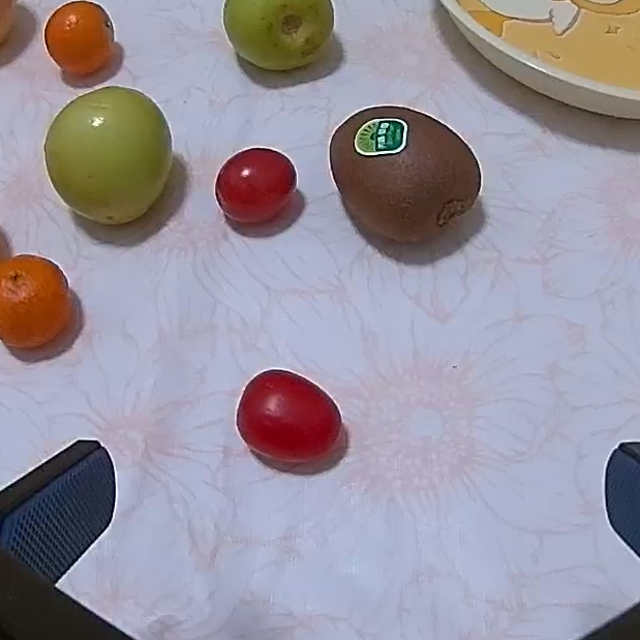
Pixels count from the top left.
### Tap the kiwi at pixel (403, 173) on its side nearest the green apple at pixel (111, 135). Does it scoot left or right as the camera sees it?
right

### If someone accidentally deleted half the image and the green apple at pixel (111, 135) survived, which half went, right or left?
right

